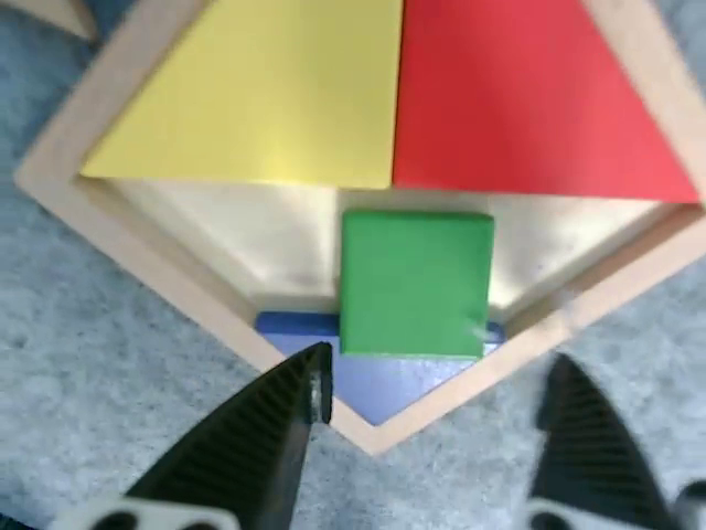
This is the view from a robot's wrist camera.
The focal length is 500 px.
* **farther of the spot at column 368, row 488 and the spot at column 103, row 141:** The spot at column 368, row 488.
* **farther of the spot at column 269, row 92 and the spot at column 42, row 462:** The spot at column 42, row 462.
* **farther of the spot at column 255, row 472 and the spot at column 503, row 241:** The spot at column 503, row 241.
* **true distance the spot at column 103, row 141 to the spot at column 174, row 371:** 7.3 cm.
